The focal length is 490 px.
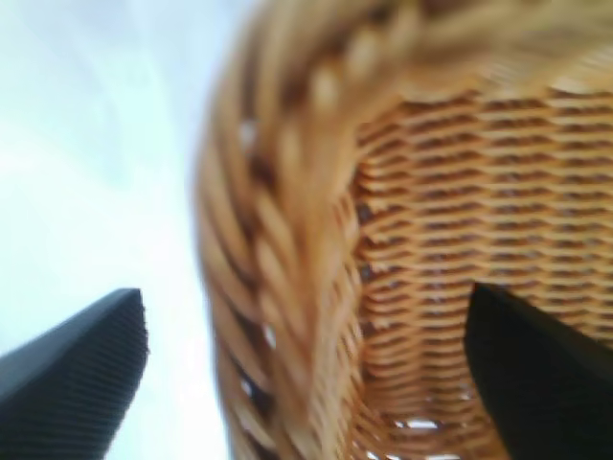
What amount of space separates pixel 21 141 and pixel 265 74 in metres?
0.078

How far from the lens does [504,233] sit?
159mm

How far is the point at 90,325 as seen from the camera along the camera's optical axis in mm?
97

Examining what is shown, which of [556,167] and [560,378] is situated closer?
[560,378]

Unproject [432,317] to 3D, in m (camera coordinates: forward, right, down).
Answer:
(0.167, 0.040, 0.034)

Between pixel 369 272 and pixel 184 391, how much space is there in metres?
0.088

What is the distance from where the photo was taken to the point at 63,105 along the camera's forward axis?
15.0 cm

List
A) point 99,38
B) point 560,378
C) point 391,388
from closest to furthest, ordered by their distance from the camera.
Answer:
point 560,378 → point 99,38 → point 391,388

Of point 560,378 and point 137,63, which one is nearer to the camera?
point 560,378

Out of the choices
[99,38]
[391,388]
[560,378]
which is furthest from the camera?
[391,388]

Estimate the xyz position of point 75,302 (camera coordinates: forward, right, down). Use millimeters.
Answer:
(172, -82, 29)

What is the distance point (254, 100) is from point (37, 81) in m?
0.064

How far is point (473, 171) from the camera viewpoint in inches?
5.91

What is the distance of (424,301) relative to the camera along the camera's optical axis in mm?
165

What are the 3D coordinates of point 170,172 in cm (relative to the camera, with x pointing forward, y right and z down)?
(16.0, -4.6, -1.4)

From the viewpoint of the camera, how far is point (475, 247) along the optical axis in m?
0.159

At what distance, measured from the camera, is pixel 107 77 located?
5.84 inches

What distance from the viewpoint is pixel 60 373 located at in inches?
3.29

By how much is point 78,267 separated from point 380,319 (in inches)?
4.07

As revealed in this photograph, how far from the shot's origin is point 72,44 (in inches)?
5.69

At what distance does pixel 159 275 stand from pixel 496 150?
11.8cm

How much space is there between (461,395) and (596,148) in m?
0.097

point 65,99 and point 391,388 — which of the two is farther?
point 391,388
